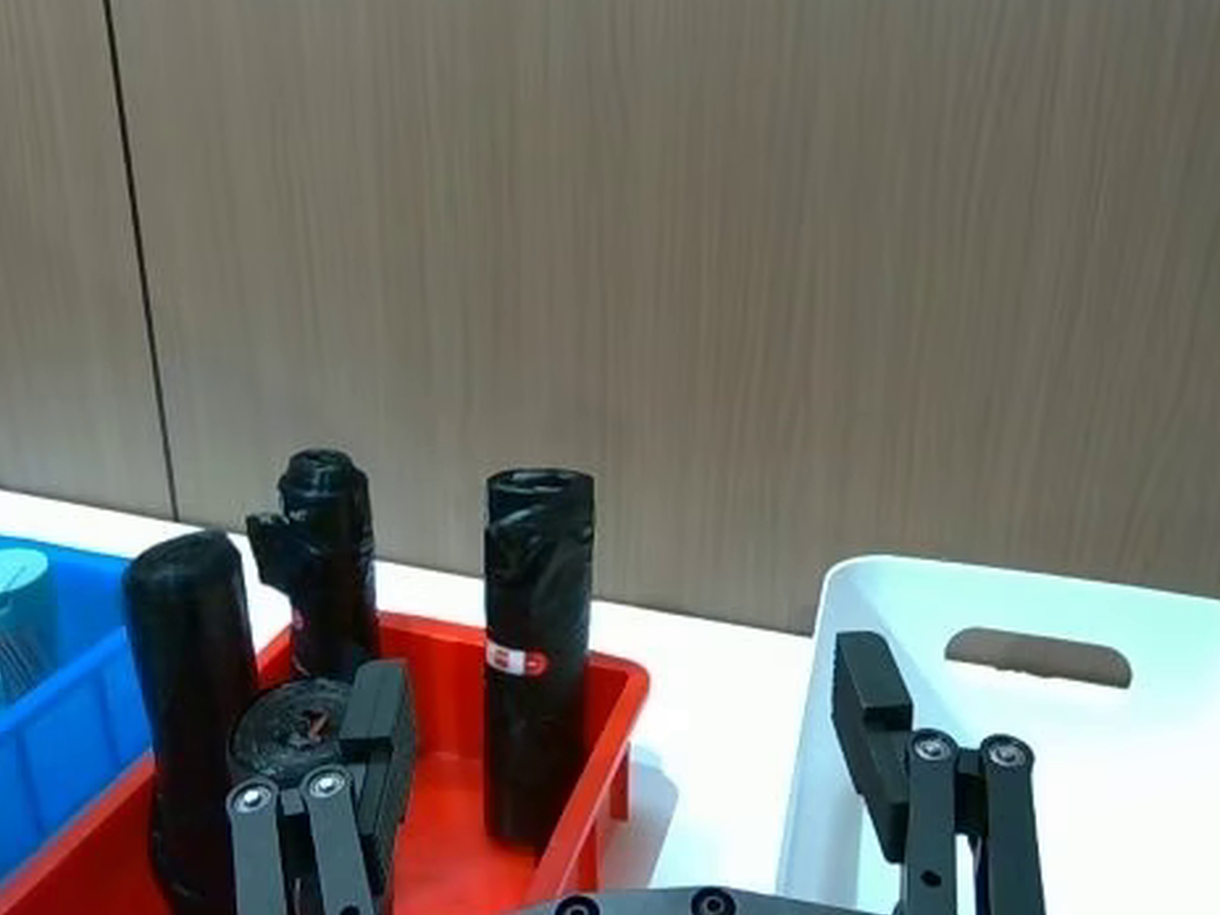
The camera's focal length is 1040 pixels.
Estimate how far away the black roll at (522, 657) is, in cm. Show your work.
Real size ≈ 4.1 cm
Edge pixels: (487, 657), (585, 657)
Size in the image = 585 - 487 = 98 px
Depth = focal length * real size / size in the image = 1040 * 4.1 / 98 = 43.5 cm
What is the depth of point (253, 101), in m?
0.62
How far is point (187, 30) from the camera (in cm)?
61.9
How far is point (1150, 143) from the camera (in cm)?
47.5
